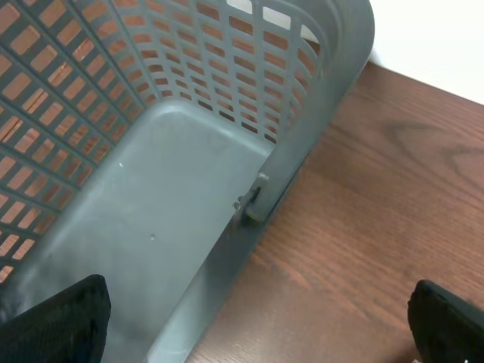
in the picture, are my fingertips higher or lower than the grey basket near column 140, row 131 lower
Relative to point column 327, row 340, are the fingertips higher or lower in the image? higher
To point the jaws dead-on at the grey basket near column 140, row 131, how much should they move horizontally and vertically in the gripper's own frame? 0.175 meters to the left; 0.067 meters down
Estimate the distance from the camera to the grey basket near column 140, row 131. 0.462 meters
